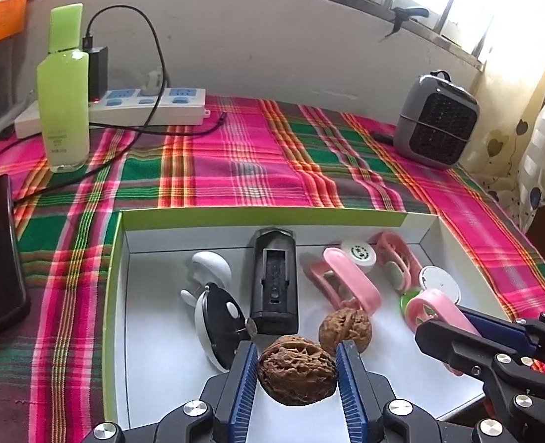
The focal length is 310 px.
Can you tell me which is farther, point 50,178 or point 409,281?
point 50,178

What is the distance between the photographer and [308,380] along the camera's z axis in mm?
97

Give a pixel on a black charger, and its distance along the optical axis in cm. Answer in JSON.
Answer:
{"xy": [275, 282], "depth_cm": 16.3}

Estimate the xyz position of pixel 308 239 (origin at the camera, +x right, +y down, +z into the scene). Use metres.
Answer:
(0.024, 0.012, 0.209)

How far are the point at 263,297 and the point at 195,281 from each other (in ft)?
0.15

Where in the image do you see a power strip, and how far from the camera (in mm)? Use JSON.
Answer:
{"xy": [148, 103], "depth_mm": 322}

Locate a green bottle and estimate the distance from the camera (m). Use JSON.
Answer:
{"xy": [63, 94], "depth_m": 0.199}

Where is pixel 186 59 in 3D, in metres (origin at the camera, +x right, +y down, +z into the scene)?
(-0.151, -0.286, 0.464)

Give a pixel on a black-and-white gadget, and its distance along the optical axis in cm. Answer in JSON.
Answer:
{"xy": [219, 322], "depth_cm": 12.8}

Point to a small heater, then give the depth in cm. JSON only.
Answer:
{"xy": [438, 121], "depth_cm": 37.0}

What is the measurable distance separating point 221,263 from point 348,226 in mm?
98

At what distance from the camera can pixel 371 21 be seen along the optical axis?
47.4 centimetres

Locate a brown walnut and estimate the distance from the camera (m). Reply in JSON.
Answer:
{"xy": [296, 376], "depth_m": 0.096}

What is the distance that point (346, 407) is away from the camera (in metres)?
0.08

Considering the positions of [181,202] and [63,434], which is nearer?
[63,434]

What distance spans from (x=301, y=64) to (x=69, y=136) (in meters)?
0.43

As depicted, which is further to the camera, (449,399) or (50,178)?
(50,178)

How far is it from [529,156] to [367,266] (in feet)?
1.87

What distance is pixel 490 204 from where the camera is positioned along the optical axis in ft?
1.30

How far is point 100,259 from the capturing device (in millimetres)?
175

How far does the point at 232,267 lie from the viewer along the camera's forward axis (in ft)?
0.63

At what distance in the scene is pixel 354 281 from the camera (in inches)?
6.74

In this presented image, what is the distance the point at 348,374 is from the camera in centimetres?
8.7
